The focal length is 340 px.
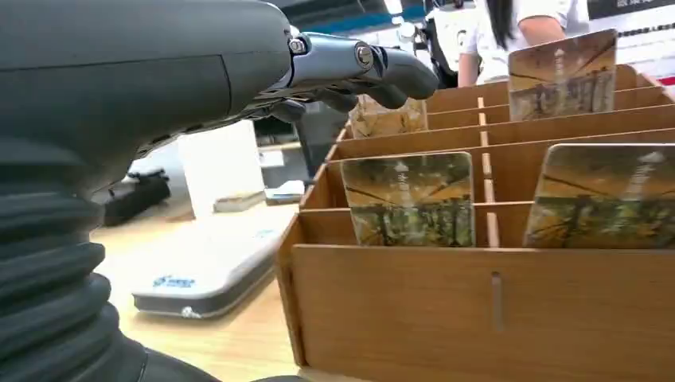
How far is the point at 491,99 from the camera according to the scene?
0.246 meters

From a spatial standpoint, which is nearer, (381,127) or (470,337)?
(470,337)

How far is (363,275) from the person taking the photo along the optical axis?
0.157 m

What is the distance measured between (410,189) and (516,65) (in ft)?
0.381

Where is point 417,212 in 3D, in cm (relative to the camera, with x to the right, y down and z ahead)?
(3.2, 0.9, 14.7)

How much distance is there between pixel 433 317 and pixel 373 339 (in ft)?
0.107

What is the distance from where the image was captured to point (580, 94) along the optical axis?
0.194m

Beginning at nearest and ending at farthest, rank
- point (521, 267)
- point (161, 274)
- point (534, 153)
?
point (521, 267) < point (534, 153) < point (161, 274)

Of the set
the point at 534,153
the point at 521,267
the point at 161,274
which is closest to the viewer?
the point at 521,267

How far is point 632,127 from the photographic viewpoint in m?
0.182

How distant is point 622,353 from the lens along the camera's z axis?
12.9cm

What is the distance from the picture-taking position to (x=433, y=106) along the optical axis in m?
0.259

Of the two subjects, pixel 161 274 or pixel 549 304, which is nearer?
pixel 549 304

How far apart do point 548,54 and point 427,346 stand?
170 mm

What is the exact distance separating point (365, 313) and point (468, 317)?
0.046 meters

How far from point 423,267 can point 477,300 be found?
2.5cm

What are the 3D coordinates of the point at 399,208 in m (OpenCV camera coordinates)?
(0.024, 0.007, 0.149)

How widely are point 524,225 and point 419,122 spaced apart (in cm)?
10.5

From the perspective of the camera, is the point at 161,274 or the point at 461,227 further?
the point at 161,274

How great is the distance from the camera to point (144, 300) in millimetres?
245

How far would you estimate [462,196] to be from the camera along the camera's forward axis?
13.7 centimetres

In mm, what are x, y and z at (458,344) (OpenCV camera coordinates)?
(51, 67, 150)

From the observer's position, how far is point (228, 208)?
544 mm
